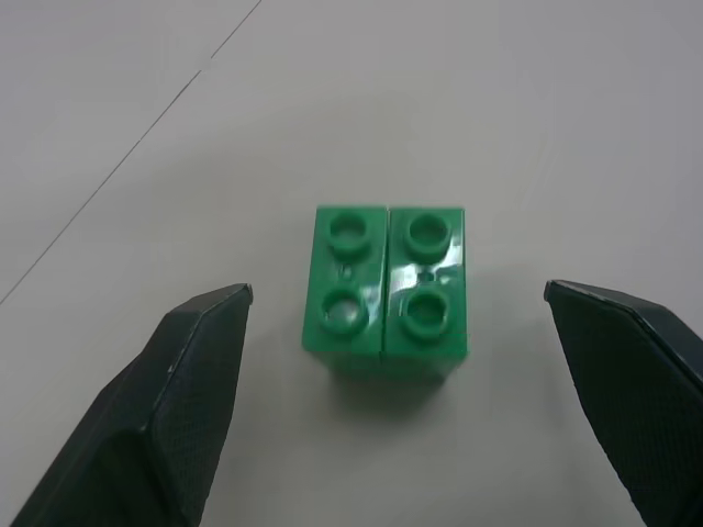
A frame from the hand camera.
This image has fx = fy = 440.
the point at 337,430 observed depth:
110 mm.
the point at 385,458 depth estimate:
107 mm.
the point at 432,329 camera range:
89 mm.
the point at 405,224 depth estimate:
99 mm.
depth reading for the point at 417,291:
92 mm.
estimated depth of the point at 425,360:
96 mm.
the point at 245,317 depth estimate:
97 mm.
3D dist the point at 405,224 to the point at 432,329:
25 mm.
